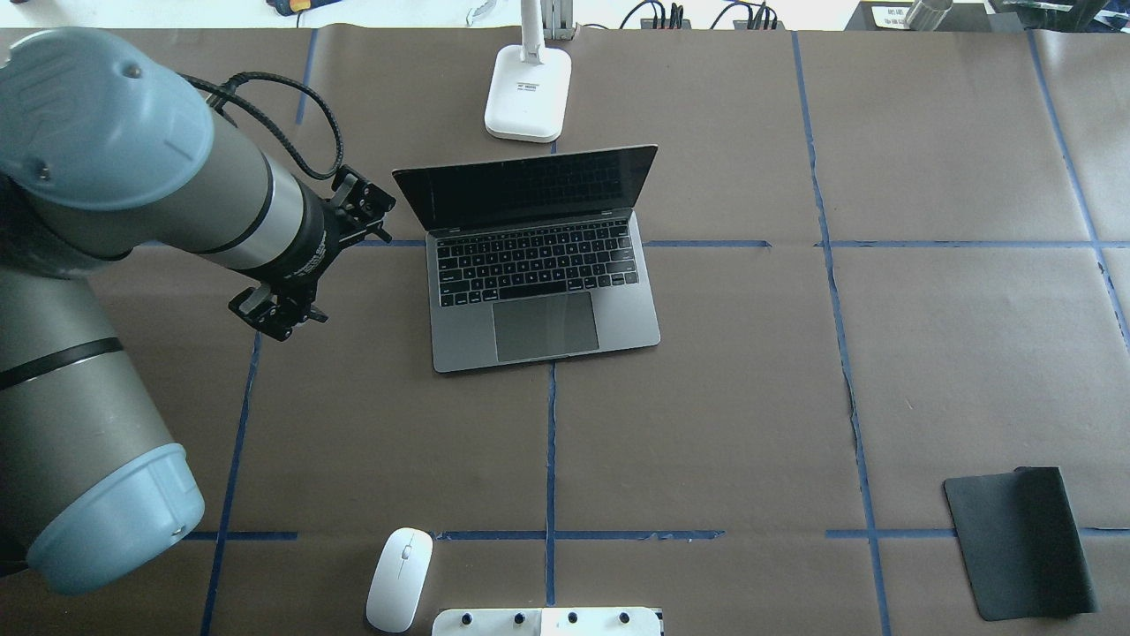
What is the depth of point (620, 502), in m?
0.77
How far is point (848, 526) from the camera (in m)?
0.76
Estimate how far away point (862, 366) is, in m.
0.83
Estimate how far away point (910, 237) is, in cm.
90.2
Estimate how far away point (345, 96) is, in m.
0.98
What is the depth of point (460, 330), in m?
0.84
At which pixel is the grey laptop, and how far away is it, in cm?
(482, 223), 89.5 cm
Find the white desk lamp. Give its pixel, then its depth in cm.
(527, 97), 96.5 cm
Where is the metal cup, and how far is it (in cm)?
(927, 15), 107.9 cm
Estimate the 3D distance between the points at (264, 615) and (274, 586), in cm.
3.1
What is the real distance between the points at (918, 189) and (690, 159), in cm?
34.6
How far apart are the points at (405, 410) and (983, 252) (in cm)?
84.9
